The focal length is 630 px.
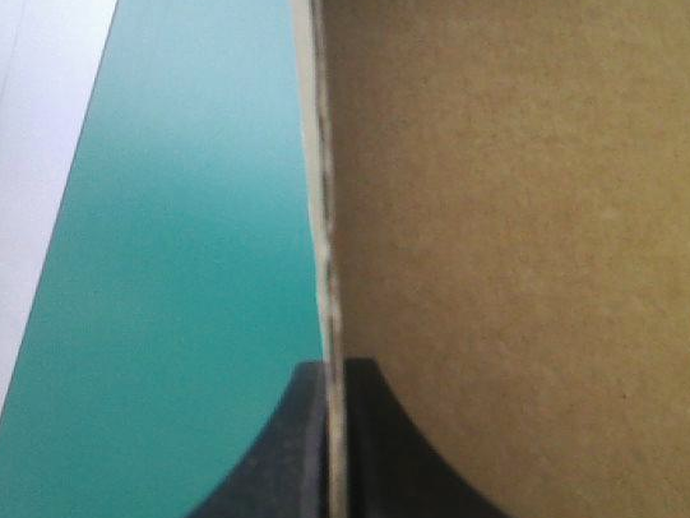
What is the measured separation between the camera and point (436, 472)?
80 millimetres

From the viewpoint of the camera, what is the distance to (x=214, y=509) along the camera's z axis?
2.85 inches

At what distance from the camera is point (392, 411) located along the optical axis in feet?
0.31

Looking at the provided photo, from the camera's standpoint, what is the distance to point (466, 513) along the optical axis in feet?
0.23

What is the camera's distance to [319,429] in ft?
0.30

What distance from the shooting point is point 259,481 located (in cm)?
7.8

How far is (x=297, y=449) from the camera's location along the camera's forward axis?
85 mm
